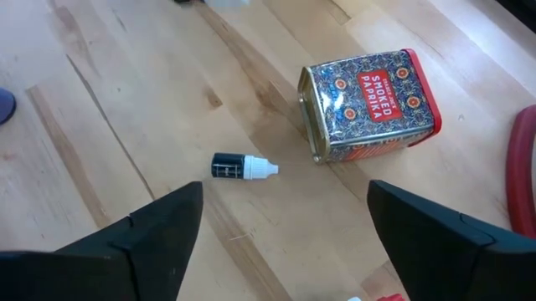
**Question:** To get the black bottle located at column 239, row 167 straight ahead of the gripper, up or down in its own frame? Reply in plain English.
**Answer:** Move down.

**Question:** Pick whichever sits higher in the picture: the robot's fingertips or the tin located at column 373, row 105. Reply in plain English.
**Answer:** In the picture, the tin located at column 373, row 105 appears higher than the robot's fingertips.

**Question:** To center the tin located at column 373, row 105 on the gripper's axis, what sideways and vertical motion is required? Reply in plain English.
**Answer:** Shift 6.2 centimetres right and 2.0 centimetres up.

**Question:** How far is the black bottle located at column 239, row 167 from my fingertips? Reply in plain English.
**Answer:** About 9.3 centimetres straight-line.

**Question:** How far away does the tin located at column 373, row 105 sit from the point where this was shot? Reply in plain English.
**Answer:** Maybe 18.2 centimetres.

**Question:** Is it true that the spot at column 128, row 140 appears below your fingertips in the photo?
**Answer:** No.

